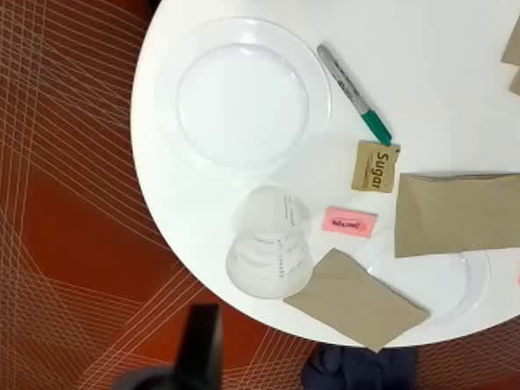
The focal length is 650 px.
How long is the cup please? Give it in mm.
Answer:
123
Can I get the width of the cup? Give it in mm.
Answer:
85
Based on this photo, what's the distance between the table located at (452, 32) and the sugar packet located at (375, 167)? Give it in mm.
Answer:
166
How far does the camera sit from the table? Give it in mm.
Answer:
650
Compute the depth of the cup in camera coordinates. Give it in mm.
Answer:
706
